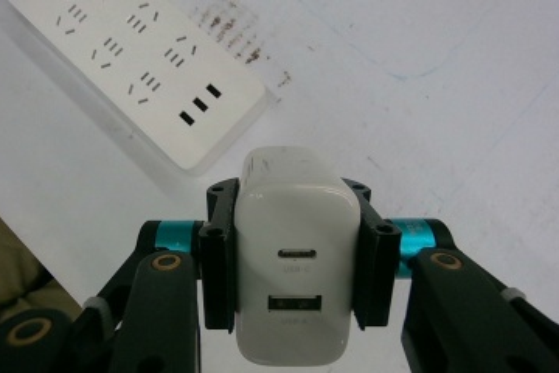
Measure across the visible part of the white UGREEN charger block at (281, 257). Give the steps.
Actual size ≈ 2.8 cm
Edges: (238, 257), (353, 257)
Size in the image = 353 - 238 = 115 px
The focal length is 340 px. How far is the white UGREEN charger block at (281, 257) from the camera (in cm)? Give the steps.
Distance = focal length × actual size / size in the image = 340 × 2.8 / 115 = 8.3 cm
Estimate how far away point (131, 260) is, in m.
0.078
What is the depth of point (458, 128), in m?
0.262
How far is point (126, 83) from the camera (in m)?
0.252
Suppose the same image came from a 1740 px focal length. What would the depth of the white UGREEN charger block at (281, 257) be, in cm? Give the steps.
Distance = focal length × actual size / size in the image = 1740 × 2.8 / 115 = 42.4 cm
